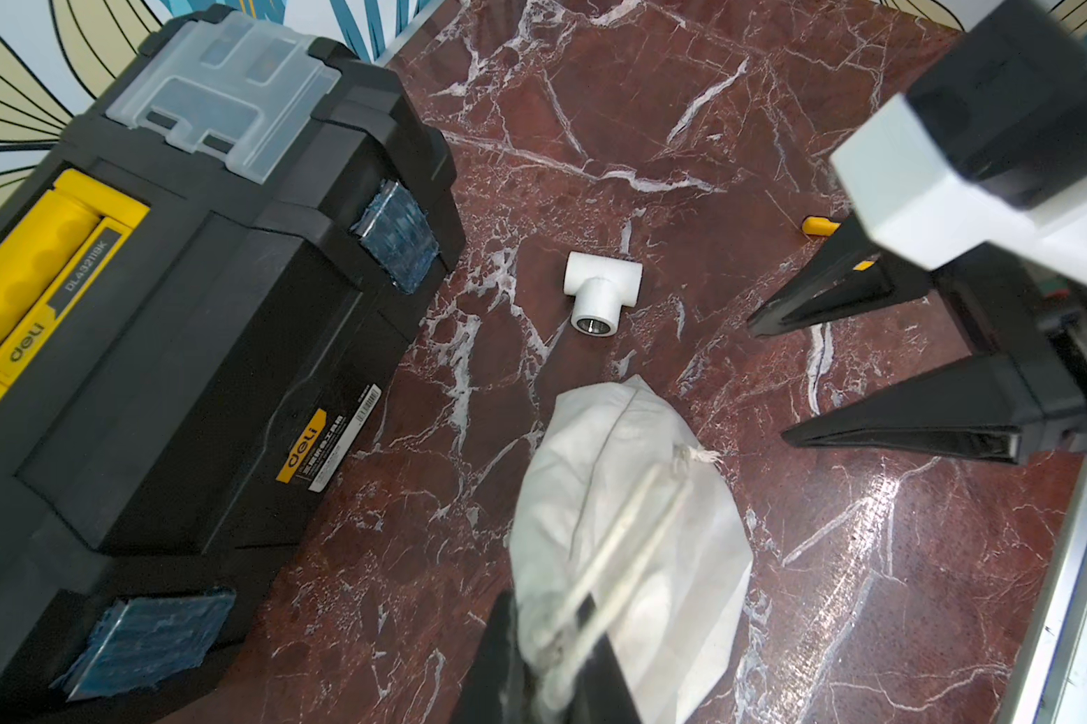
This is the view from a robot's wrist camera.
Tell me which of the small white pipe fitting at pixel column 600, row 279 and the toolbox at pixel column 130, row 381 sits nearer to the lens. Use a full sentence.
Weighing the small white pipe fitting at pixel column 600, row 279 against the toolbox at pixel column 130, row 381 for camera distance, the nearer is the toolbox.
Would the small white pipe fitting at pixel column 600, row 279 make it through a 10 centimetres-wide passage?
Yes.
